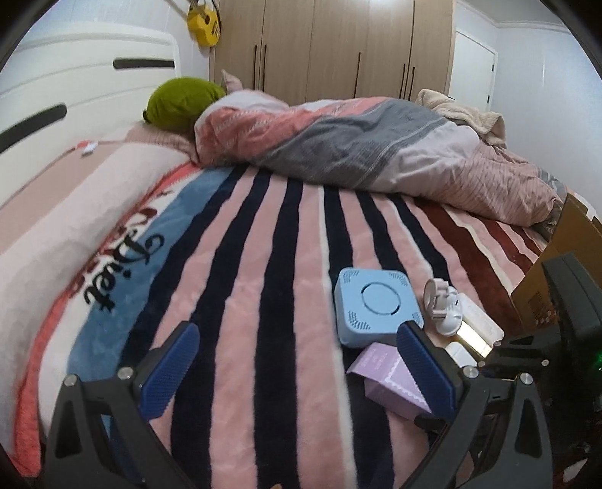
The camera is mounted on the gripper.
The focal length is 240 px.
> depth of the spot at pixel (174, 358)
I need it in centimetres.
7.7 cm
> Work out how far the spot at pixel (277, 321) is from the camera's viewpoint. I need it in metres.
0.209 m
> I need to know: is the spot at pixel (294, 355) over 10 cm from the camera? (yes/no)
Yes
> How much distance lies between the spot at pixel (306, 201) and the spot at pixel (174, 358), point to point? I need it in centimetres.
35.2 cm
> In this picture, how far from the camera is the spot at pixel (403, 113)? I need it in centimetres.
54.1 cm
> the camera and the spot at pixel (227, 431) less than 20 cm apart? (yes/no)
Yes
